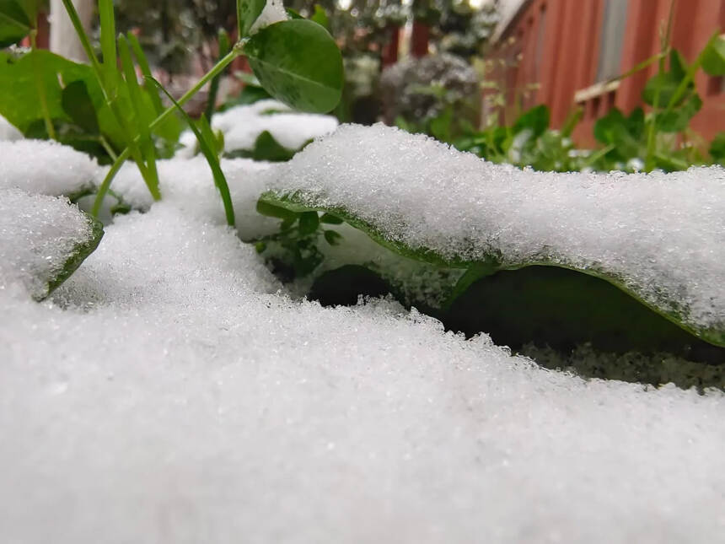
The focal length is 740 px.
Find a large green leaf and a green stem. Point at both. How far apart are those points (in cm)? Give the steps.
Large green leaf: at (298, 64), depth ≈ 17.7 cm
Green stem: at (161, 120), depth ≈ 18.4 cm
Offset in the image plane ≈ 3.7 cm
Depth offset = 18.4 - 17.7 = 0.7 cm
Straight-line distance = √(offset in the image plane² + depth offset²) = √(3.7² + 0.7²) = 3.8 cm
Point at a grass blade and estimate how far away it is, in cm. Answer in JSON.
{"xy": [140, 115], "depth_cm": 18.4}
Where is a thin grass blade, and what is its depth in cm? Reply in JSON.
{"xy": [208, 155], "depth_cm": 17.2}
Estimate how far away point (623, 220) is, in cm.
14.1
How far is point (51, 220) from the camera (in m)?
0.137
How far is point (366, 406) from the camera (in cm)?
11.7
